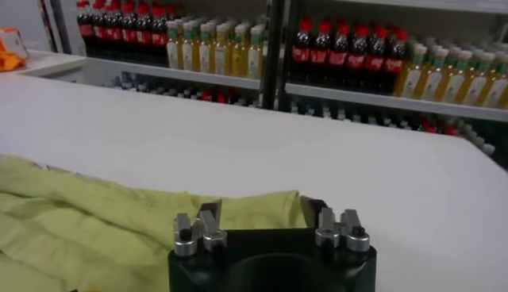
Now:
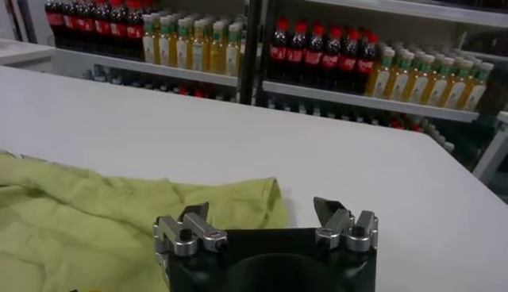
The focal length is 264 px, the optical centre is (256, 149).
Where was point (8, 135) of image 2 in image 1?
[42, 146]
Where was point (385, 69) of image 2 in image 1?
[415, 67]
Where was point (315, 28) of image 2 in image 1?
[340, 28]
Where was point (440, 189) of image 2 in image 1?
[484, 202]
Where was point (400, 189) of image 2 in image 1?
[437, 202]
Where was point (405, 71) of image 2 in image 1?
[438, 68]
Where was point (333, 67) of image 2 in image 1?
[359, 67]
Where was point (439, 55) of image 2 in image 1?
[477, 50]
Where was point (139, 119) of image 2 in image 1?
[163, 127]
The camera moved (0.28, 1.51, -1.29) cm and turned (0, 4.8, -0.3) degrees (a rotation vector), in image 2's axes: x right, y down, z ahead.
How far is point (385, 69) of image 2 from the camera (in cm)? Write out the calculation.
Same point in image 1: (415, 67)
Lens distortion: small
Corrected for the turn = (415, 67) rotated by (0, -4.8, 0.3) degrees = (387, 71)
Disparity in x = 387 − 385 = 2 px, too small to triangulate
Depth by eye ≈ 103.5 cm
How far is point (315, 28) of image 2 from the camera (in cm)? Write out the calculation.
Same point in image 1: (340, 28)
Lens distortion: small
Corrected for the turn = (340, 28) rotated by (0, -4.8, 0.3) degrees = (317, 31)
Disparity in y = 31 − 28 = 3 px, too small to triangulate
Depth by eye ≈ 103.0 cm
